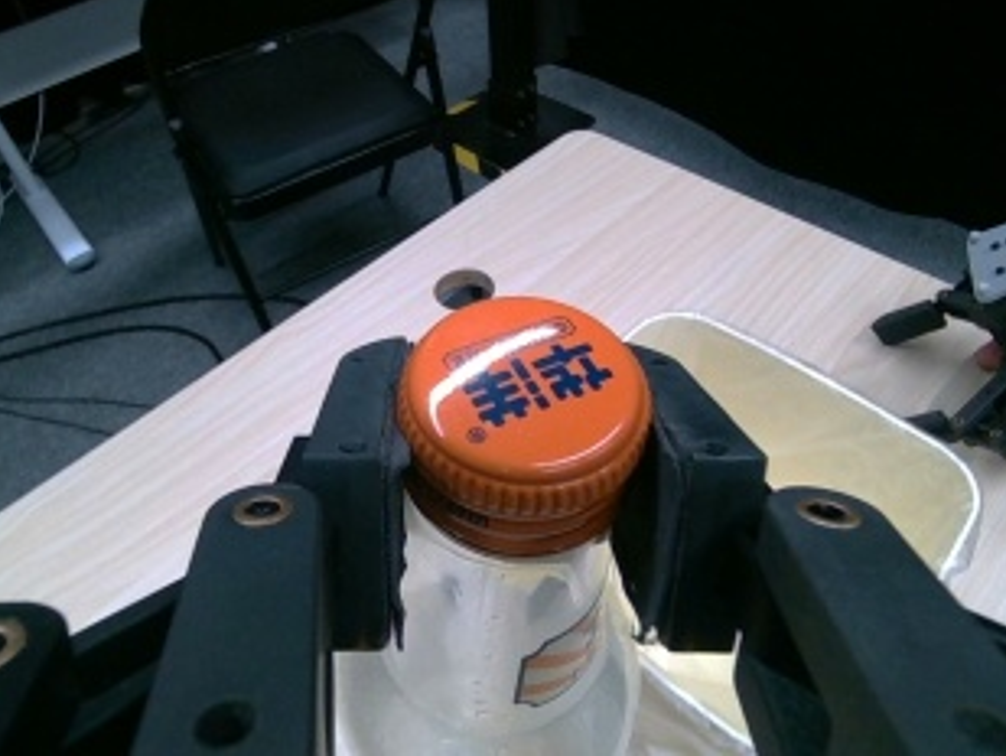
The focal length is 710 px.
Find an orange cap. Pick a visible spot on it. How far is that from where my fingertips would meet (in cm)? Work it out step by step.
Where the fingertips would meet: pixel (506, 412), depth ≈ 11.4 cm
Orange cap: pixel (525, 399), depth ≈ 8.5 cm
Forward = object depth − fingertip depth = 8.5 − 11.4 = -2.9 cm
Right of the fingertips ≈ 0.0 cm
Down from the fingertips ≈ -0.3 cm
Total distance = √(forward² + right² + down²) = √((-2.9)² + 0.0² + (-0.3)²) = 2.9 cm
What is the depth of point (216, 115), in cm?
121.6
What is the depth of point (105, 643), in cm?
6.3
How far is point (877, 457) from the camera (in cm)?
31.2
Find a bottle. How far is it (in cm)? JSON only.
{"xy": [506, 679], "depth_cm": 9.7}
